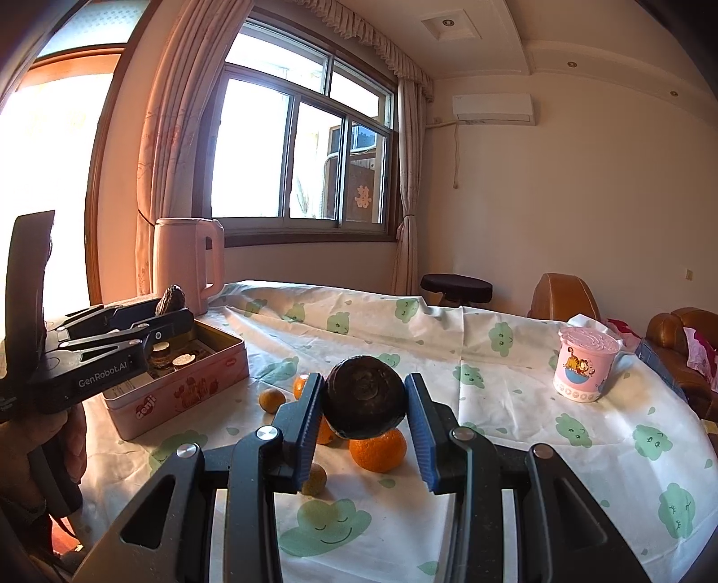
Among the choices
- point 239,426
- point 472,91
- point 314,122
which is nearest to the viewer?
point 239,426

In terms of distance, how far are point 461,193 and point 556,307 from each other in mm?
1668

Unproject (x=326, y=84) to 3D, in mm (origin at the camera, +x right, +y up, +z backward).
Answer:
(-259, 1625, -1486)

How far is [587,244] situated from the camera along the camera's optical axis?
170.2cm

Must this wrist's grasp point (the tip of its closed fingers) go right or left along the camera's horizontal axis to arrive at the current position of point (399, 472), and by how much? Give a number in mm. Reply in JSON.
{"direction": "right", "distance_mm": 30}

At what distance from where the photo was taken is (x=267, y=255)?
147.4 cm

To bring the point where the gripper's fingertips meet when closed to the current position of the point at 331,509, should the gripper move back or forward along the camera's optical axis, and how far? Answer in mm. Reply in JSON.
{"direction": "forward", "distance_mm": 31}

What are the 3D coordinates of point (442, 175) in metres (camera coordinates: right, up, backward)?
(0.788, 1.308, -2.385)

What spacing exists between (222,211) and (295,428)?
1514 mm

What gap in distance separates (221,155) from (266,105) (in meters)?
0.471

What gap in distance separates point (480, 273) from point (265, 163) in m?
2.014

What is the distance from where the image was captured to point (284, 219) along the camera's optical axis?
61.87 inches

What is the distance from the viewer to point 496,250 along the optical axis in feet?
7.357

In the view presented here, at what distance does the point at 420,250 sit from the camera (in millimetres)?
2624

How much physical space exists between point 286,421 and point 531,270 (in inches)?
99.51

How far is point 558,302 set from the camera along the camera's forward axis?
1.063 metres

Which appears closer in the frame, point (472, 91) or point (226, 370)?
point (226, 370)

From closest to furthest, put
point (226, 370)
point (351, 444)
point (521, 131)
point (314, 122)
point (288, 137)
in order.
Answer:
point (351, 444) < point (226, 370) < point (288, 137) < point (314, 122) < point (521, 131)

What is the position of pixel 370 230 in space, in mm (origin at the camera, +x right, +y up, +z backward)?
(75, 656, -2245)

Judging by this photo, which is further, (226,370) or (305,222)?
(305,222)

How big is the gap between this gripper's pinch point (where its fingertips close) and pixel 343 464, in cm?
12.4

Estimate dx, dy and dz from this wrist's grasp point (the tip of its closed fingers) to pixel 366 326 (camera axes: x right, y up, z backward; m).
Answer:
(0.007, 0.006, -0.349)

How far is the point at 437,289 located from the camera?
6.891 ft

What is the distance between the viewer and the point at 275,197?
153.3 cm

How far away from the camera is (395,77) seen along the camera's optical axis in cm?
187.9

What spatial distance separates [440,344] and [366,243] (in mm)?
1821

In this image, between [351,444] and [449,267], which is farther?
[449,267]
